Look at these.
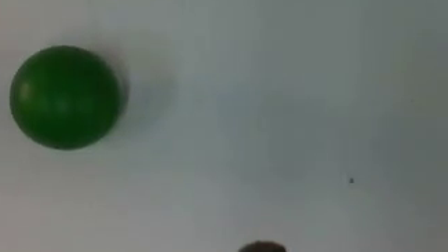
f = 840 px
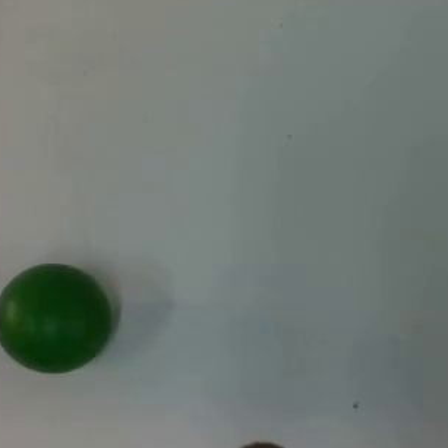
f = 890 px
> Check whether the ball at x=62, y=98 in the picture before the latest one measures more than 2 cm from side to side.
Yes
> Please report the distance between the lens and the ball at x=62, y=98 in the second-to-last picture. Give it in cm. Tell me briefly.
Maybe 34.5 cm.
